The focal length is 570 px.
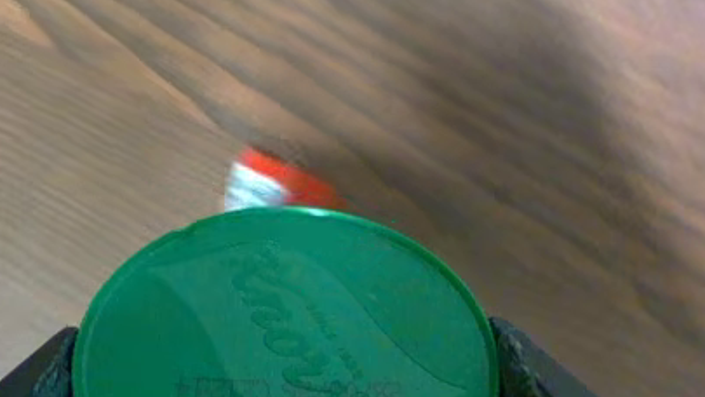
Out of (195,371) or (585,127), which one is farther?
(585,127)

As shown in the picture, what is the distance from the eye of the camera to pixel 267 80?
0.22 m

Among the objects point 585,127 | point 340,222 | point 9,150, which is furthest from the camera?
point 585,127

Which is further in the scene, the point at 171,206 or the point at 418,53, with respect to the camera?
the point at 418,53

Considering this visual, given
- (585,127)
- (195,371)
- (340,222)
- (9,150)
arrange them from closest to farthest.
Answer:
1. (195,371)
2. (340,222)
3. (9,150)
4. (585,127)

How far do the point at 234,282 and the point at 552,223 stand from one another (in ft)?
0.51

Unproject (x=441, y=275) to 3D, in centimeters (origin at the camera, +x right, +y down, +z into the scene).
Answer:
(1.4, 1.2, 9.4)

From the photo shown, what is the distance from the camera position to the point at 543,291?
0.21 m

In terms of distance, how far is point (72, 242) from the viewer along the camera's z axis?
19.4 cm

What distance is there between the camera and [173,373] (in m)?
0.08

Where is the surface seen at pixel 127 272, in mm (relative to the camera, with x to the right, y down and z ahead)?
(-36, 12, 87)

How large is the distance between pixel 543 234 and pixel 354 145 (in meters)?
0.07

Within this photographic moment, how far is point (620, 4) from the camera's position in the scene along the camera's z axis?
0.24m

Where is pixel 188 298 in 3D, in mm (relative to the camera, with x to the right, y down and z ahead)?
(-25, 15, 85)

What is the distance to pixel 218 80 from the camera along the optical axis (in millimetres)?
215

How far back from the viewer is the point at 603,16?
239mm

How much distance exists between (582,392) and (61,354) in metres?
0.07

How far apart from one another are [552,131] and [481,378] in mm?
160

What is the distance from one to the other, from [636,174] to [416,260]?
0.522 feet

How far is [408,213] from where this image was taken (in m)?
0.21

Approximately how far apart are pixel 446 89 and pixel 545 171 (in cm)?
4.7

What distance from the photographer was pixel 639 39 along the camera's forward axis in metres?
0.24

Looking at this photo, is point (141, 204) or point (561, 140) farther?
point (561, 140)
